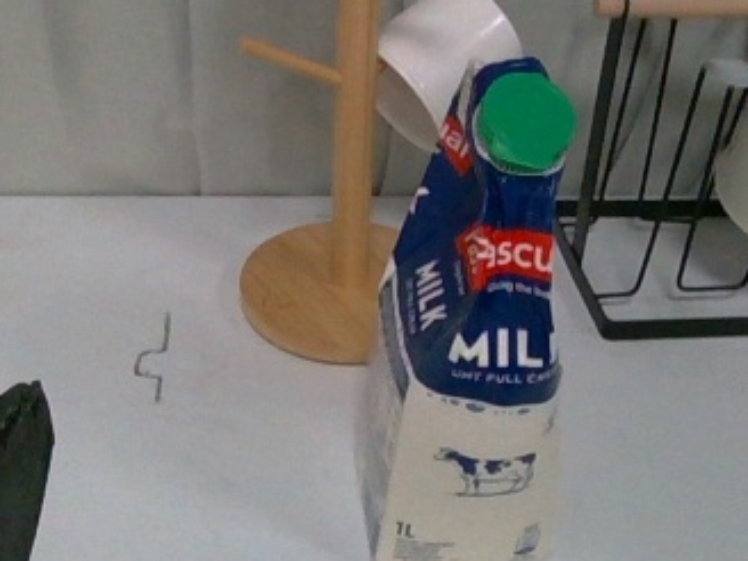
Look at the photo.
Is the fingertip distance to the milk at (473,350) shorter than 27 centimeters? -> Yes.
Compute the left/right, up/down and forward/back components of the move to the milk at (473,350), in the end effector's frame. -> Right: 4.0 centimeters; down: 12.3 centimeters; forward: 15.8 centimeters.
